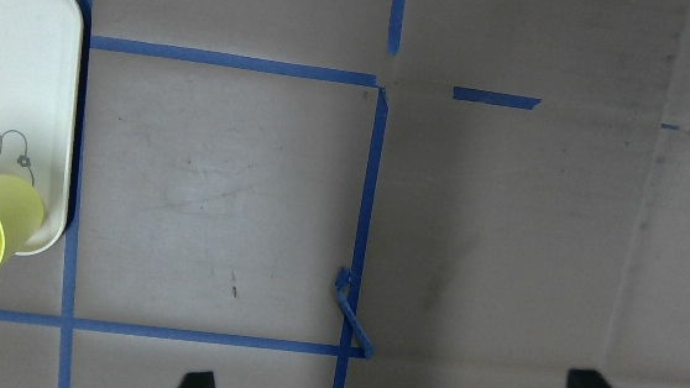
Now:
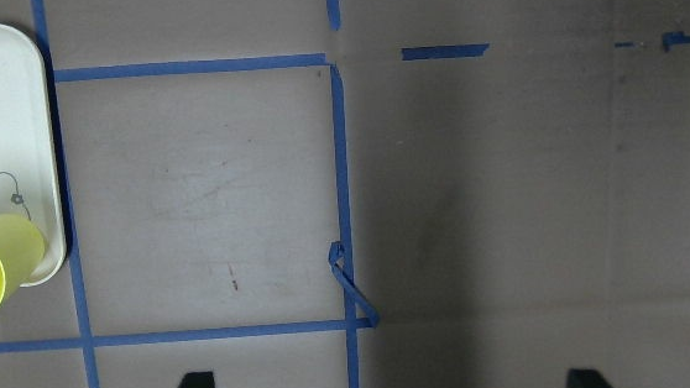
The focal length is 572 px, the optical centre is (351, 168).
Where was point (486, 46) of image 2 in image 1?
[538, 101]
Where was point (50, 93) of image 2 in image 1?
[83, 57]
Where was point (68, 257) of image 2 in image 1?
[66, 232]
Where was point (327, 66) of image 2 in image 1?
[375, 88]
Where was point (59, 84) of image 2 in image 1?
[94, 51]
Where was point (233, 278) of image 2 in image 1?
[233, 284]
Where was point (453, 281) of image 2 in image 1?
[454, 326]
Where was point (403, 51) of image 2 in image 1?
[455, 89]
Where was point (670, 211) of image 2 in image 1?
[678, 297]
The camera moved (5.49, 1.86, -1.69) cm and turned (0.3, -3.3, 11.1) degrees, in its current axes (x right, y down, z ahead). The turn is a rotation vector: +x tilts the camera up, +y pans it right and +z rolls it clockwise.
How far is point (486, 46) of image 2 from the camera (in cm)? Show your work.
In image 1: (538, 101)
Lens distortion: small
With the camera's turn undone = (538, 101) rotated by (-0.3, 3.3, -11.1) degrees = (558, 64)
Disparity in x = 558 − 486 = 72 px
Pixels from centre = 558 − 351 = 207 px
Depth = (focal length × move right − pixels from centre × move ahead) ÷ disparity = (572 × 5.49 − 207 × (-1.69)) ÷ 72 = (3140.28 − (-349.83)) ÷ 72 = 3490.11 ÷ 72 = 48.5 cm
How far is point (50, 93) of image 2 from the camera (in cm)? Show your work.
In image 1: (83, 57)
Lens distortion: small
With the camera's turn undone = (83, 57) rotated by (-0.3, 3.3, -11.1) degrees = (107, 112)
Disparity in x = 107 − 50 = 57 px
Pixels from centre = 107 − 351 = -244 px
Depth = (focal length × move right − pixels from centre × move ahead) ÷ disparity = (572 × 5.49 − (-244) × (-1.69)) ÷ 57 = (3140.28 − 412.36) ÷ 57 = 2727.92 ÷ 57 = 47.9 cm
